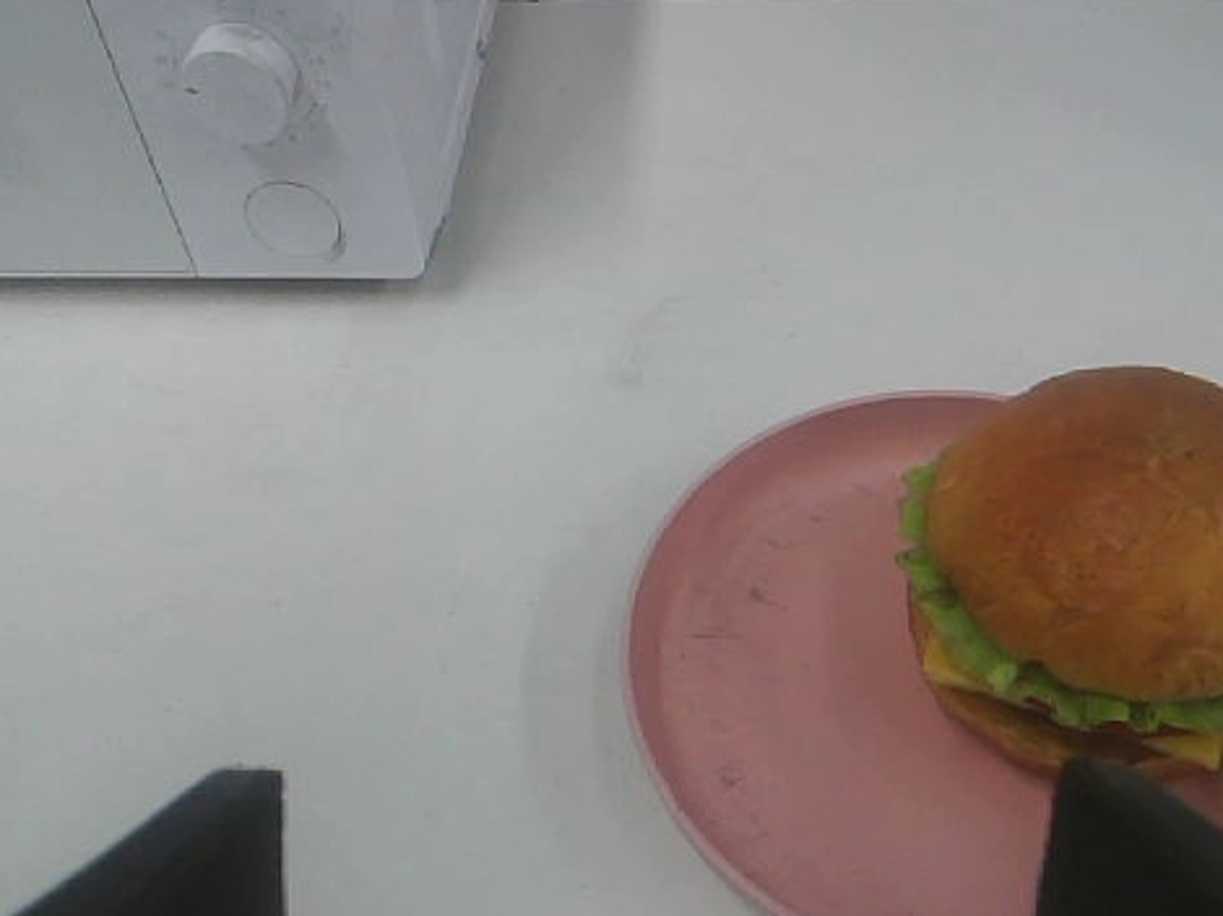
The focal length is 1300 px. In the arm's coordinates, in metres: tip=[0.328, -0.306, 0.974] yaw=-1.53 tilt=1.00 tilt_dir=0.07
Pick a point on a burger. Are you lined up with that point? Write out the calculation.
Burger: at (1128, 571)
Going straight down, the gripper lands: below the picture
Error right in the picture ≈ 0.113 m
Error up in the picture ≈ 0.134 m
Picture right, in the arm's axes = (cos(yaw), sin(yaw)) = (cos(-1.53), sin(-1.53)) = (0.041, -0.999)
Picture up, in the arm's axes = (-sin(yaw), cos(yaw)) = (0.999, 0.041)
Move = error right × picture right + error up × picture up = 0.113 × (0.041, -0.999) + 0.134 × (0.999, 0.041) = (0.138, -0.107) m
New position = tip + move = (0.328, -0.306) + (0.138, -0.107) = (0.466, -0.413) m
Distance to move = √(0.138² + (-0.107)²) = 0.175 m
Lined up (within 0.02 m)? 0.175 ≥ 0.02, so no
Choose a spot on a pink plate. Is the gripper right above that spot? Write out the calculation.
Pink plate: at (768, 724)
Going straight down, the gripper lands: below the picture
Error right in the picture ≈ 0.029 m
Error up in the picture ≈ 0.137 m
Picture right, in the arm's axes = (cos(yaw), sin(yaw)) = (cos(-1.53), sin(-1.53)) = (0.041, -0.999)
Picture up, in the arm's axes = (-sin(yaw), cos(yaw)) = (0.999, 0.041)
Move = error right × picture right + error up × picture up = 0.029 × (0.041, -0.999) + 0.137 × (0.999, 0.041) = (0.138, -0.023) m
New position = tip + move = (0.328, -0.306) + (0.138, -0.023) = (0.466, -0.329) m
Distance to move = √(0.138² + (-0.023)²) = 0.140 m
Lined up (within 0.02 m)? 0.140 ≥ 0.02, so no
